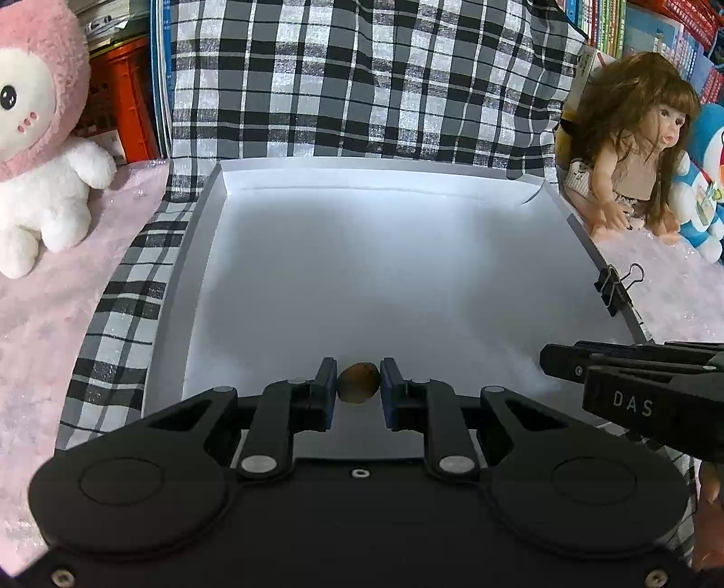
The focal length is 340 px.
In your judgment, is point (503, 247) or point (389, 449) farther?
point (503, 247)

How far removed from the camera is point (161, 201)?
0.26 meters

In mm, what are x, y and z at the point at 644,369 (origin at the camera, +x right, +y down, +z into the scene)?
(108, 32, 91)

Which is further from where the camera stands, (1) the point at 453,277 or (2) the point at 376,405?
(1) the point at 453,277

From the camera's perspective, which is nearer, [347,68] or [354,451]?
[354,451]

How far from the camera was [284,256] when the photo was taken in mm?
227

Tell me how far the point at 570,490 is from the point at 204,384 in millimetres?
172

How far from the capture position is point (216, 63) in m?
0.21

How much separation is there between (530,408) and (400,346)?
0.389 feet

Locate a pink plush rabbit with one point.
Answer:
(40,149)

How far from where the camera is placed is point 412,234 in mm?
253

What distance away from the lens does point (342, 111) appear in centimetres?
25.7

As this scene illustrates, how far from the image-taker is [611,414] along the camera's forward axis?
97 millimetres

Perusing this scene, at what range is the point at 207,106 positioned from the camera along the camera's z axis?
23.1 centimetres

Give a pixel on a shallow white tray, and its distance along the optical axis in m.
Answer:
(203, 253), 0.213 m

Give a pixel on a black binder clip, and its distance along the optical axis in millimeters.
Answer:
(610, 284), 211 millimeters

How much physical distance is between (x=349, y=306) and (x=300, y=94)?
0.579ft

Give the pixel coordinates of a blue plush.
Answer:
[706,190]

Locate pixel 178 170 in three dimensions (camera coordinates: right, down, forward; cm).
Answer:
(-16.3, -10.2, 25.8)

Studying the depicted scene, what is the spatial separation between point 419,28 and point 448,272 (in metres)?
0.22

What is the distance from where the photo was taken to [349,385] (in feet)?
0.52
